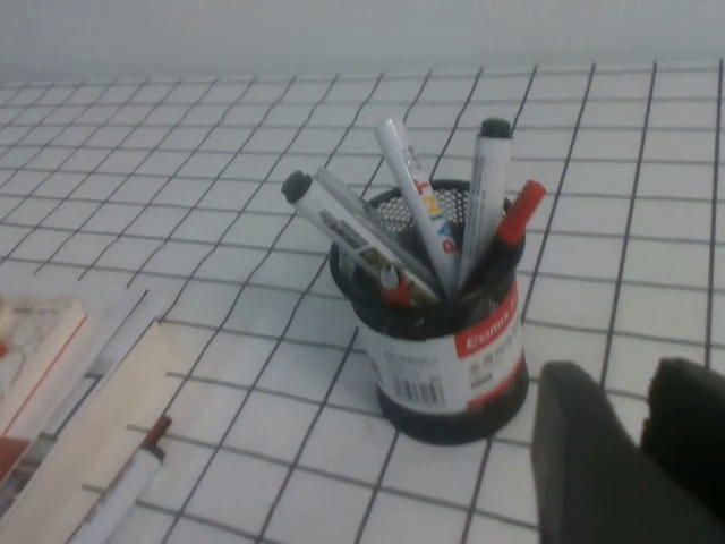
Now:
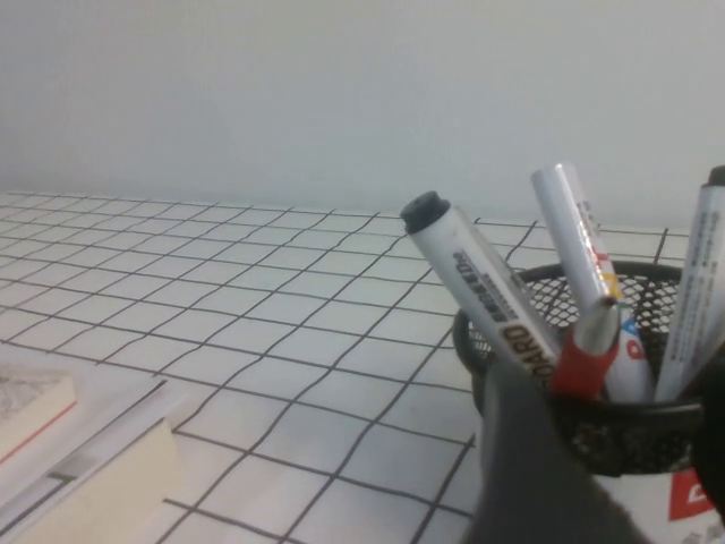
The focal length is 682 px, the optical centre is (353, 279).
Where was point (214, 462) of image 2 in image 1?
[196, 340]
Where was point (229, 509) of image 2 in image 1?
[212, 372]
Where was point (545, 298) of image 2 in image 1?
[394, 211]
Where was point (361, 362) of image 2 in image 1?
[293, 240]
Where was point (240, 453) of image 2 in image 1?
[213, 331]
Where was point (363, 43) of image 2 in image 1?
out of view
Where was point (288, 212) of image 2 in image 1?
[216, 85]
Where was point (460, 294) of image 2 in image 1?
[329, 234]
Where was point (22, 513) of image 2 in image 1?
[71, 406]
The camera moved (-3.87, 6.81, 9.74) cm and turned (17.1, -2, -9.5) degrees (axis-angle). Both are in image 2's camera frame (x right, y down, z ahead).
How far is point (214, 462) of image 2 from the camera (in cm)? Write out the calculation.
In image 1: (196, 340)
Lens distortion: small
Without the rotation = (196, 340) rotated by (-17.1, 2, 9.5) degrees = (185, 527)
Disparity in y = 527 - 462 = 65 px
Pixels from centre = 527 - 279 = 248 px
Depth = (focal length · move down - pixels from centre · move ahead) / disparity = (682 · 6.81 - 248 · 9.74) / 65 = (4644.42 - 2415.52) / 65 = 2228.9 / 65 = 34.3 cm
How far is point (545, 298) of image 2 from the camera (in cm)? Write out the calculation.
In image 1: (394, 211)
Lens distortion: small
Without the rotation = (394, 211) rotated by (-17.1, 2, 9.5) degrees = (413, 426)
Disparity in x = 413 - 545 = -132 px
Pixels from centre = 413 - 353 = 60 px
Depth = (focal length · move right - pixels from centre · move ahead) / disparity = (682 · (-3.87) - 60 · 9.74) / (-132) = (-2639.34 - 584.4) / (-132) = -3223.74 / (-132) = 24.4 cm
